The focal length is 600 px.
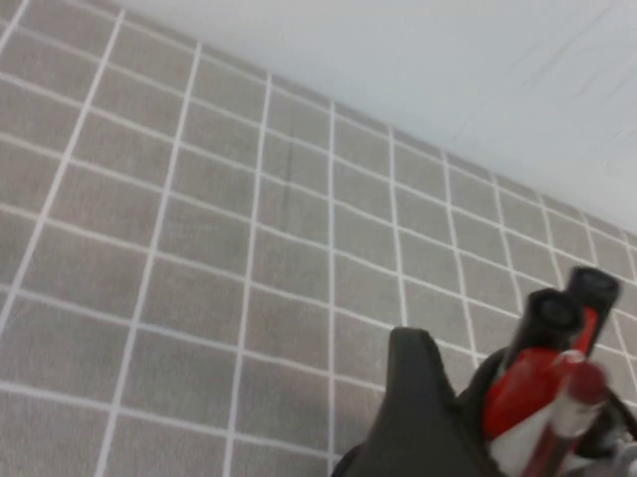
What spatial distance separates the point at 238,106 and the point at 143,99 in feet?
0.203

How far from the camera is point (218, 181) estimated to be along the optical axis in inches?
13.36

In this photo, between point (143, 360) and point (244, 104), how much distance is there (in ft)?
0.638

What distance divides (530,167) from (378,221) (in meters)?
0.176

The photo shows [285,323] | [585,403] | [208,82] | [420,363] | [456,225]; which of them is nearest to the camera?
[420,363]

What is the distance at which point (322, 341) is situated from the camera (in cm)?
30.8

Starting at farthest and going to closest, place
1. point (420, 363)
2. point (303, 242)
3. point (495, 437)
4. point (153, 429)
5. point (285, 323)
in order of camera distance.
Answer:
1. point (303, 242)
2. point (285, 323)
3. point (153, 429)
4. point (495, 437)
5. point (420, 363)

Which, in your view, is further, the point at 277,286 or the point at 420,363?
the point at 277,286

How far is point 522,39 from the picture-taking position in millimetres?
403

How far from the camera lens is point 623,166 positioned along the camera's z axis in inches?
19.25

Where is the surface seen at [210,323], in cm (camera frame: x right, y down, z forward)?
(-4.8, 3.6, 28.2)

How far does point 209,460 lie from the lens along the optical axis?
0.245 meters

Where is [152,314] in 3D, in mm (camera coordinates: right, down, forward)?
(-71, 31, 271)

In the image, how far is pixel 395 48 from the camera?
408mm

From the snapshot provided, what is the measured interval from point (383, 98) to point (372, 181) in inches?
2.87

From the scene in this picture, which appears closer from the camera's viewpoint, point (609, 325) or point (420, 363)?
point (420, 363)

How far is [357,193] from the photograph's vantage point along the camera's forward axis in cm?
39.2

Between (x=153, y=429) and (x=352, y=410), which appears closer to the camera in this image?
(x=153, y=429)

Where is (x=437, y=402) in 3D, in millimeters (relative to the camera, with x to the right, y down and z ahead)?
(17, 21, 82)

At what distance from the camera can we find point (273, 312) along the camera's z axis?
0.304 m

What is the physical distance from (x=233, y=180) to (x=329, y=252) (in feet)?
0.228

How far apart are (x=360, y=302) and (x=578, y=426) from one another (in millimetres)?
214

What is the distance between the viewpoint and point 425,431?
75mm
